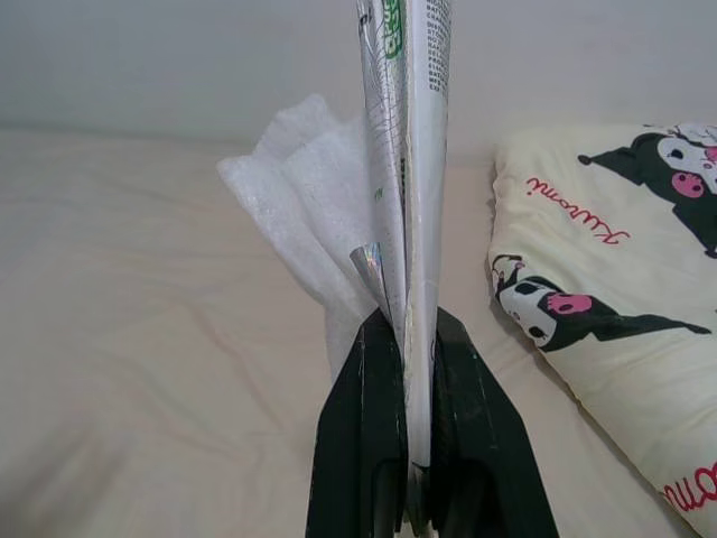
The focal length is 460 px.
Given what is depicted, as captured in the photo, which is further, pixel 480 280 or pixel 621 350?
pixel 480 280

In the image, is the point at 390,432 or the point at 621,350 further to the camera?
the point at 621,350

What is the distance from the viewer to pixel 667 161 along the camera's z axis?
2.179ft

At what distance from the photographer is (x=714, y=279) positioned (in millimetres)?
536

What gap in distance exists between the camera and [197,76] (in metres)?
0.86

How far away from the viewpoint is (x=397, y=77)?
0.09 metres

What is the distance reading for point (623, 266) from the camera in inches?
21.85

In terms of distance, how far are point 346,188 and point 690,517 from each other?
1.342ft

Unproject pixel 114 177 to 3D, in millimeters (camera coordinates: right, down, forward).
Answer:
(-444, -158, 840)

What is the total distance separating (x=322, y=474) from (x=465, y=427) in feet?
0.07

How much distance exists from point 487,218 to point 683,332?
35.9 cm

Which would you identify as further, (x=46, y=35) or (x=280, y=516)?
(x=46, y=35)

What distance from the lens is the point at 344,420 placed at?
2.69 inches

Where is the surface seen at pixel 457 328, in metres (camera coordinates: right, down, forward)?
(0.018, 0.012, 0.082)

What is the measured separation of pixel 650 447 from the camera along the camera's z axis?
379mm

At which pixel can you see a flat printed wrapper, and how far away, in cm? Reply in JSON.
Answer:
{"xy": [406, 135], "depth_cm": 8.5}

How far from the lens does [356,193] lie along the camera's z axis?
118 mm

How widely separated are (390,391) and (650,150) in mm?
770
